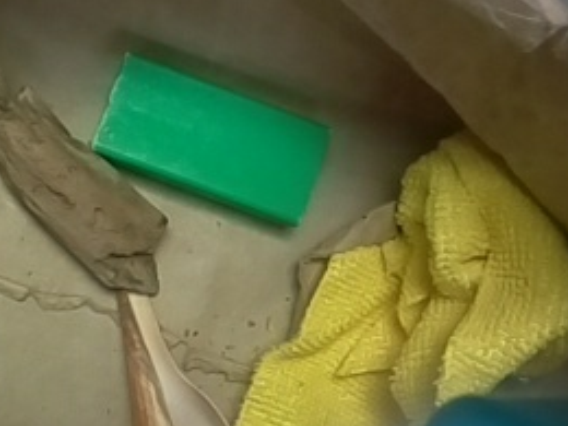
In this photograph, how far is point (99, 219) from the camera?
0.619ft

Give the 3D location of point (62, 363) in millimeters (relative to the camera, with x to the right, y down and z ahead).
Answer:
(-61, 43, 196)

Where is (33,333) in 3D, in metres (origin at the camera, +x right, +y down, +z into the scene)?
(-0.069, 0.034, 0.194)

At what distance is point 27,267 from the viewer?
19.6 centimetres

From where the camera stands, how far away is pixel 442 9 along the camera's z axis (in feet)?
0.477

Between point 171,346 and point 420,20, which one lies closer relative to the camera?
point 420,20

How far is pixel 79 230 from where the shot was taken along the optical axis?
18.7 cm

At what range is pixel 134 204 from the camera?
19.4 cm

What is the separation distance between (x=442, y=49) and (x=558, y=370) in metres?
0.078

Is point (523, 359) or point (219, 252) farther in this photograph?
point (219, 252)

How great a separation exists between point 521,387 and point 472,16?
0.087 meters

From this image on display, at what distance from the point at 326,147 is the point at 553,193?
6.1 centimetres

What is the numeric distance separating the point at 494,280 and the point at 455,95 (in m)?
0.043

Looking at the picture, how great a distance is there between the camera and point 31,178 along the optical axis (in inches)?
7.19

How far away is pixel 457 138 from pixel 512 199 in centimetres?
2.1

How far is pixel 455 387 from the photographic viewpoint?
6.67 inches

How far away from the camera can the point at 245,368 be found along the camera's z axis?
0.209m

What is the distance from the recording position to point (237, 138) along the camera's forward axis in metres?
0.200

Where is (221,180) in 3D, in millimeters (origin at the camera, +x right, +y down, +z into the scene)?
(-16, -9, 199)

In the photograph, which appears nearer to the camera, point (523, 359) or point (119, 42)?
point (523, 359)

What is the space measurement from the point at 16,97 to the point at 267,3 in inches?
2.84
